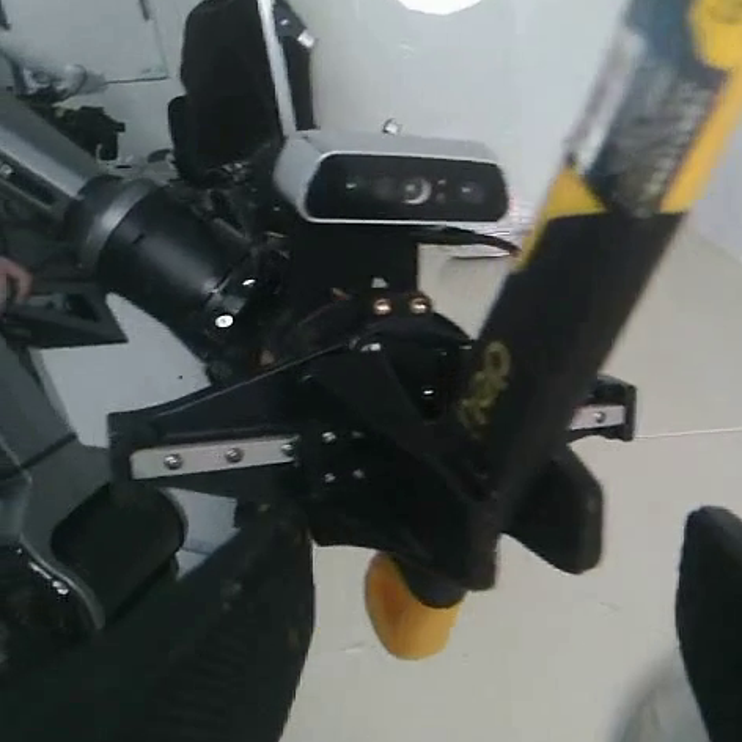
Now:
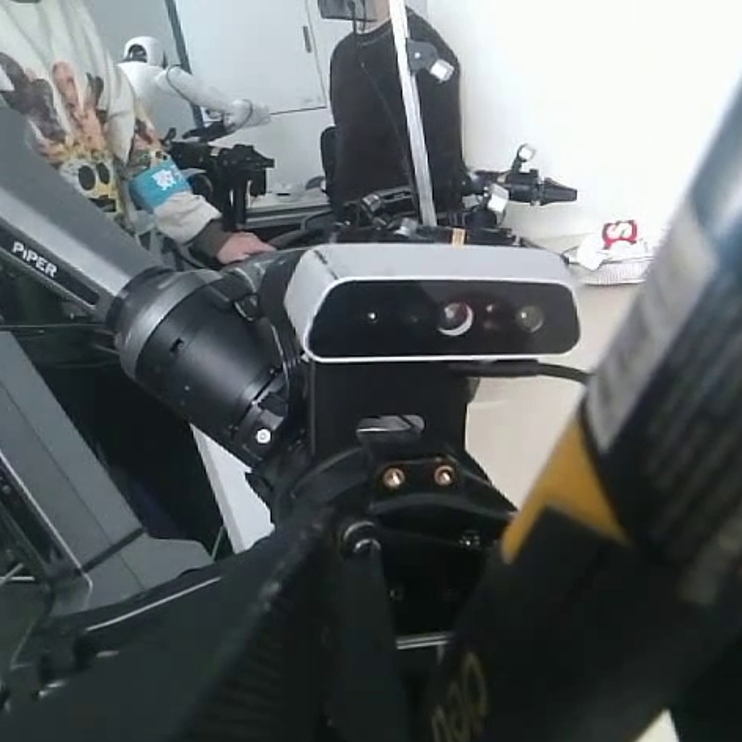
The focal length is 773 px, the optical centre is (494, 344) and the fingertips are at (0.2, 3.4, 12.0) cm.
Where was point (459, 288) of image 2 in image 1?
[418, 164]
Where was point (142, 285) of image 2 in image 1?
[98, 188]
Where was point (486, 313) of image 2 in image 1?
[438, 186]
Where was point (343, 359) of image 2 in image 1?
[331, 220]
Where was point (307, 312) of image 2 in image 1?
[299, 181]
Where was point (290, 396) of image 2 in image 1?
[259, 276]
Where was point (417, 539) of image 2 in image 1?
[407, 346]
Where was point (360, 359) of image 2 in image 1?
[344, 220]
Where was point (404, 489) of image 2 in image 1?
[392, 314]
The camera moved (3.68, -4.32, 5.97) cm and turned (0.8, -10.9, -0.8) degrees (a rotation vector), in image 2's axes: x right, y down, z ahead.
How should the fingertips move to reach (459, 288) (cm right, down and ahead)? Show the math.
Match in image 1: (418, 164)
Lens distortion: small
Corrected for the turn = (418, 164) rotated by (-0.8, 10.9, 0.8) degrees = (568, 175)
Disparity in y = 175 - 288 = -113 px
Pixels from centre = 175 - 344 = -169 px
Depth = (focal length * move down - pixels from centre * move ahead) / disparity = (773 * (-4.32) - (-169) * 5.97) / (-113) = (-3339.36 - (-1008.93)) / (-113) = -2330.43 / (-113) = 20.6 cm
Right of the camera = (x - centre x) * depth / focal length = (459 - 494) * 20.6 / 773 = -0.9 cm
Down from the camera = (y - centre y) * depth / focal length = (288 - 344) * 20.6 / 773 = -1.5 cm
From the fingertips = (right, down, depth) - fingertips = (-0.9, -1.5, 20.6) - (0.2, 3.4, 12.0) = (-1.1, -4.9, 8.6) cm
Would closing now pinch that exact spot? no
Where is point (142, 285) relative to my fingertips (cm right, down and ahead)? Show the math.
Match in image 1: (98, 188)
Lens distortion: small
Corrected for the turn = (98, 188) rotated by (-0.8, 10.9, 0.8) degrees = (272, 206)
Disparity in x = 272 - 142 = 130 px
Pixels from centre = 272 - 494 = -222 px
Depth = (focal length * move right - pixels from centre * move ahead) / disparity = (773 * 3.68 - (-222) * 5.97) / 130 = (2844.64 - (-1325.34)) / 130 = 4169.98 / 130 = 32.1 cm
Right of the camera = (x - centre x) * depth / focal length = (142 - 494) * 32.1 / 773 = -14.6 cm
Down from the camera = (y - centre y) * depth / focal length = (285 - 344) * 32.1 / 773 = -2.5 cm
From the fingertips = (right, down, depth) - fingertips = (-14.6, -2.5, 32.1) - (0.2, 3.4, 12.0) = (-14.8, -5.9, 20.1) cm
Would closing now pinch that exact spot? no
